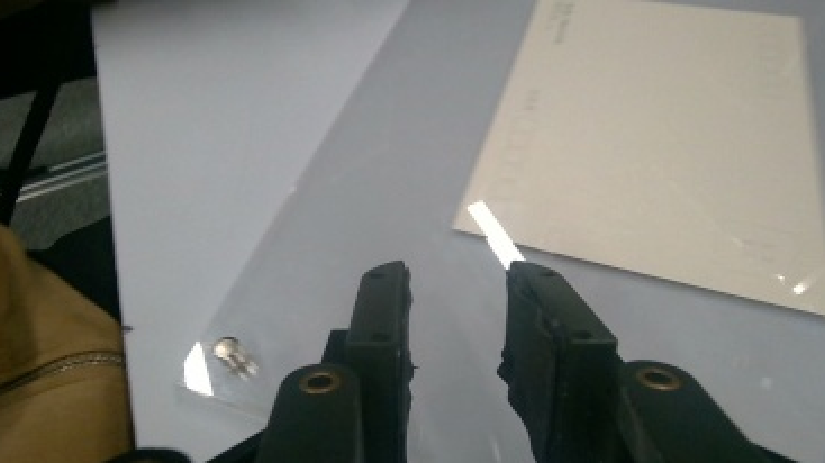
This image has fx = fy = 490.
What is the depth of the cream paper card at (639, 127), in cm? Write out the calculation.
Actual span: about 13.6 cm
Edge pixels: (501, 96), (819, 169)
Span in pixels = sqrt((819 - 501)^2 + (169 - 96)^2) = 326 px
Distance from the camera = focal length * actual span / span in pixels = 490 * 13.6 / 326 = 20.4 cm
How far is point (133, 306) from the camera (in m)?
0.18
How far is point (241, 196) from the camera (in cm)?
21.0
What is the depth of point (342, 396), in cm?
6.7
